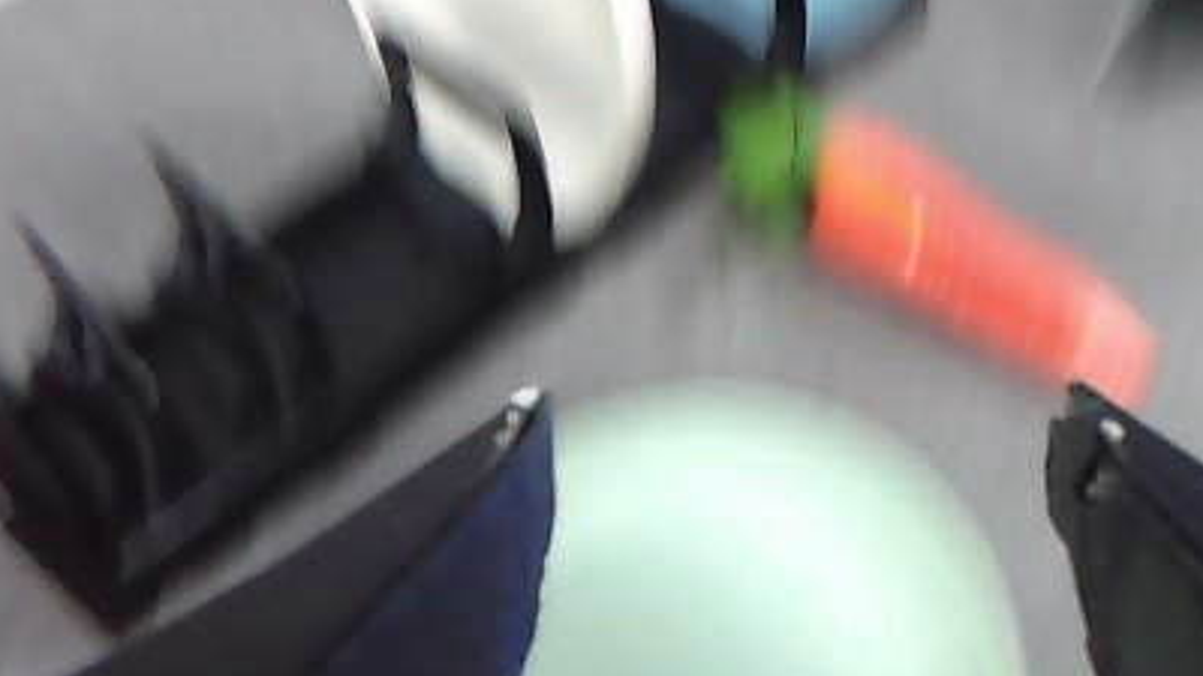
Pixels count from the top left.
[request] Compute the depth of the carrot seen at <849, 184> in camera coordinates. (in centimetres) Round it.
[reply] 49 centimetres
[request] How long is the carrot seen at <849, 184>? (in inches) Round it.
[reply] 8 inches
